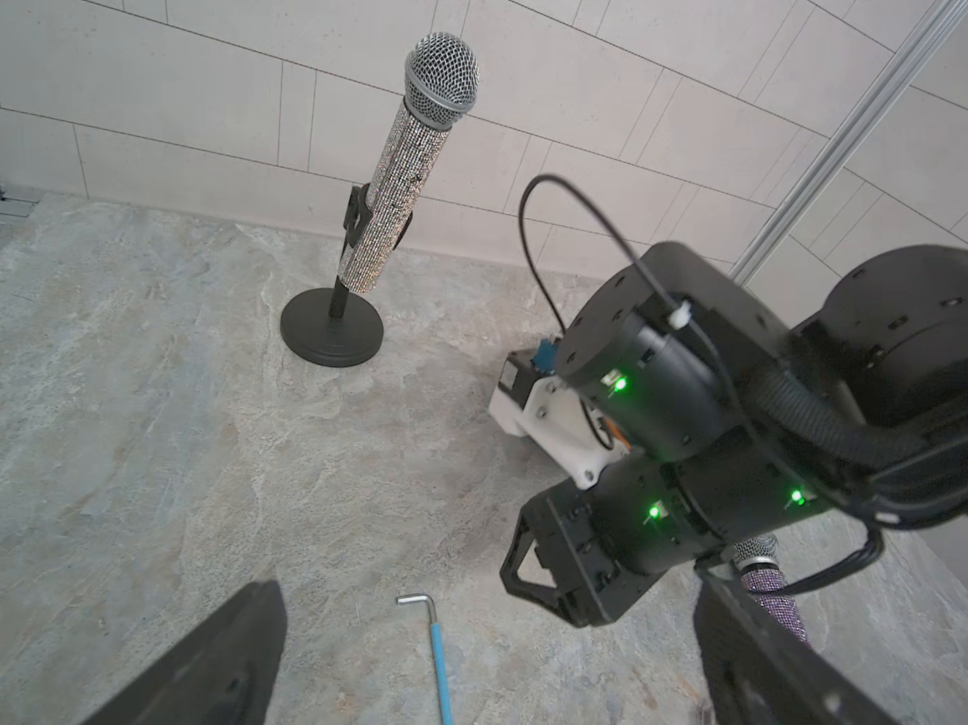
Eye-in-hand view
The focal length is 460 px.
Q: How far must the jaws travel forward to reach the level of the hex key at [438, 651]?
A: approximately 128 millimeters
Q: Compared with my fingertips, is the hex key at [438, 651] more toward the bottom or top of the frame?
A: bottom
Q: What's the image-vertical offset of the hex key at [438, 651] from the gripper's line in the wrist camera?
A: 242 millimeters down
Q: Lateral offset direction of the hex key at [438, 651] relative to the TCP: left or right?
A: left
